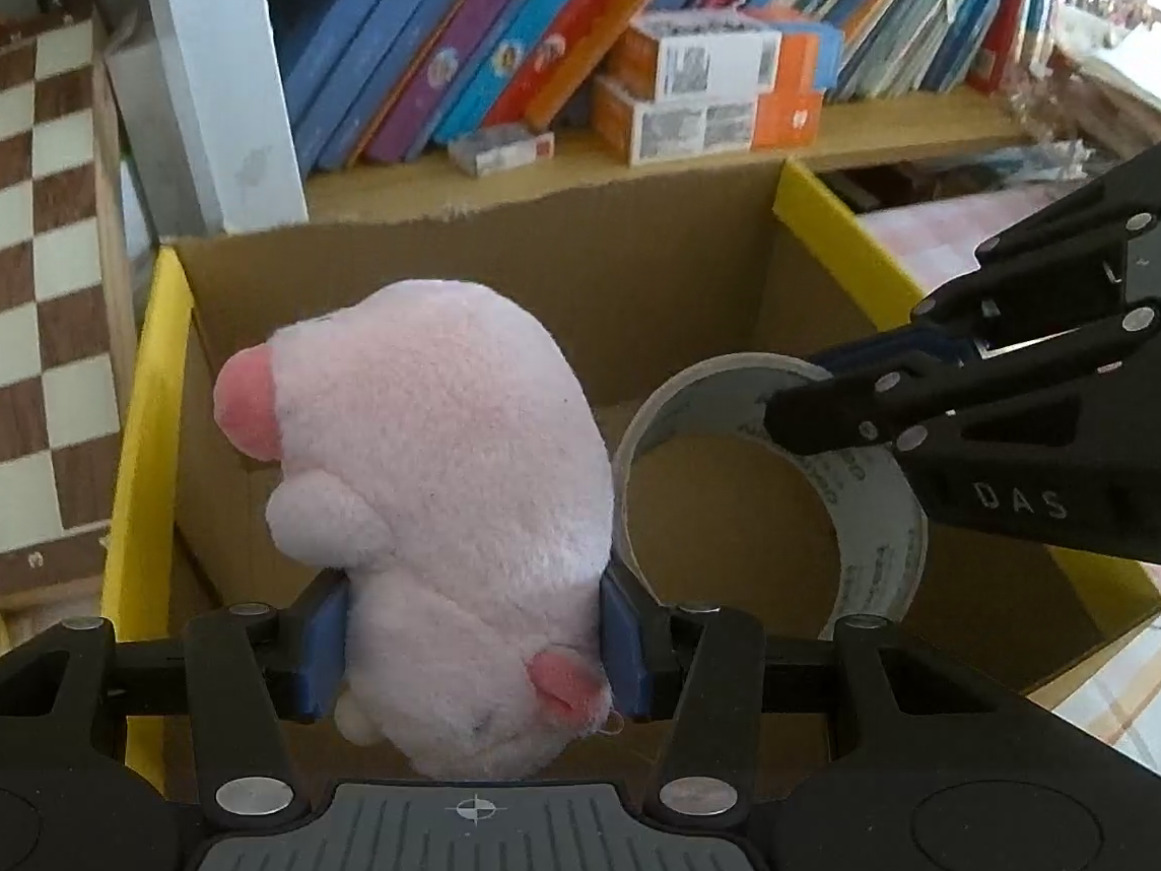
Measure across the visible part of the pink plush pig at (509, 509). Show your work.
True size ≈ 5.2 cm
Edges: (346, 574), (611, 470)
Apparent size = √((611 − 346)² + (574 − 470)²) = 285 px
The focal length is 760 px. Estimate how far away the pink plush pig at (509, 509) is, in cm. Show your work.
Distance = focal length × true size ÷ apparent size = 760 × 5.2 ÷ 285 = 13.9 cm
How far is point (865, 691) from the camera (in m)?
0.073
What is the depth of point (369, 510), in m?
0.129
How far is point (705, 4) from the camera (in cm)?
41.5
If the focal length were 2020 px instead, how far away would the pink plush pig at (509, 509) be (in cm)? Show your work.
Distance = focal length × true size ÷ apparent size = 2020 × 5.2 ÷ 285 = 36.9 cm
